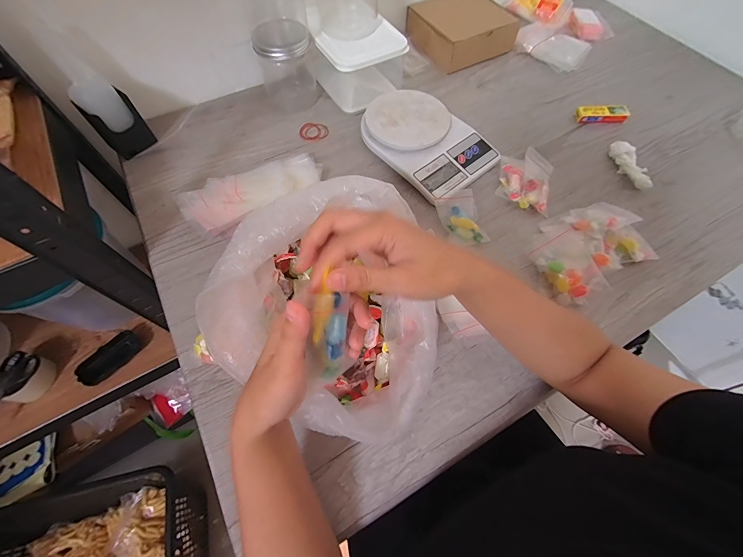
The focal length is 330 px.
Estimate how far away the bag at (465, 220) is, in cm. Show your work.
Endpoints: (456, 191), (475, 244)
Actual size ≈ 7.9 cm
Size in pixels = √((475 − 456)² + (244 − 191)²) = 56 px
Distance from the camera = focal length × actual size ÷ size in pixels = 330 × 7.9 ÷ 56 = 46.6 cm
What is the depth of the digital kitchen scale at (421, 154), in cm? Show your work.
Endpoints: (375, 98), (472, 182)
Actual size ≈ 20.4 cm
Size in pixels = √((472 − 375)² + (182 − 98)²) = 128 px
Distance from the camera = focal length × actual size ÷ size in pixels = 330 × 20.4 ÷ 128 = 52.6 cm
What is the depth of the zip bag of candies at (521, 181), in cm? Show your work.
Endpoints: (529, 146), (529, 208)
Actual size ≈ 9.0 cm
Size in pixels = 208 − 146 = 62 px
Distance from the camera = focal length × actual size ÷ size in pixels = 330 × 9.0 ÷ 62 = 47.9 cm
